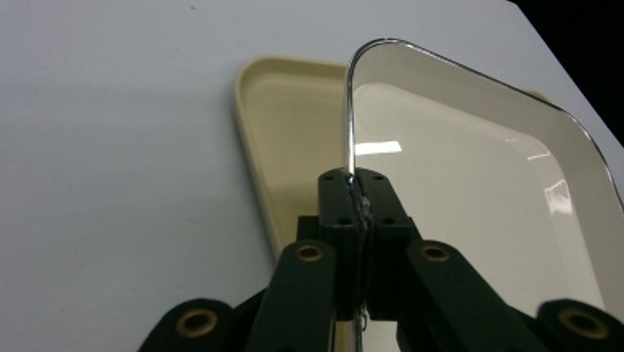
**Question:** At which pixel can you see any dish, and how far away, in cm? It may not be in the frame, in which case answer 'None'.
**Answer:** (481, 192), 14.9 centimetres

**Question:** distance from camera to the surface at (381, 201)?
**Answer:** 8.1 centimetres

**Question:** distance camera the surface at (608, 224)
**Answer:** 15.4 centimetres

